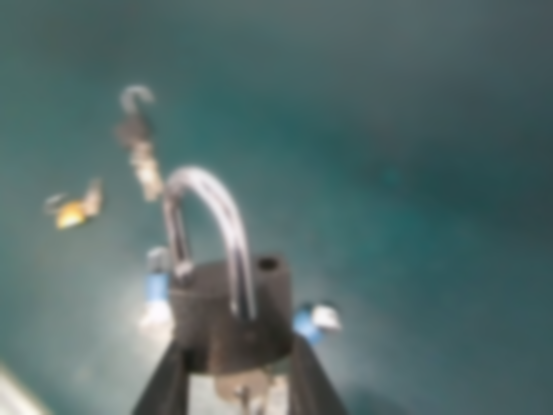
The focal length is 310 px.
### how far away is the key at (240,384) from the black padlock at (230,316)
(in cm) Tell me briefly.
I get 2.4 centimetres.

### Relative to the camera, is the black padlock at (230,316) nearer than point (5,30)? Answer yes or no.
Yes

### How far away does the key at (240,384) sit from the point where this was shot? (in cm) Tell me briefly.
The camera is 9.0 centimetres from the key at (240,384).

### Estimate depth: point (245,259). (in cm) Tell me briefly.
That's 7.6 centimetres.

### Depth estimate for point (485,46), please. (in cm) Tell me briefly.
Its depth is about 26.7 centimetres.

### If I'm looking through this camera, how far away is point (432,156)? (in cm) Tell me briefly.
Maybe 26.8 centimetres.

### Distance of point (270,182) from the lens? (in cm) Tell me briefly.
Looks like 29.0 centimetres.

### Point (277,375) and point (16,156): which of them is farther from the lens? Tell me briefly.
Point (16,156) sits farther back.

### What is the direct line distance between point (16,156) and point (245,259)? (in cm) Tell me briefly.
Somewhere around 43.7 centimetres.

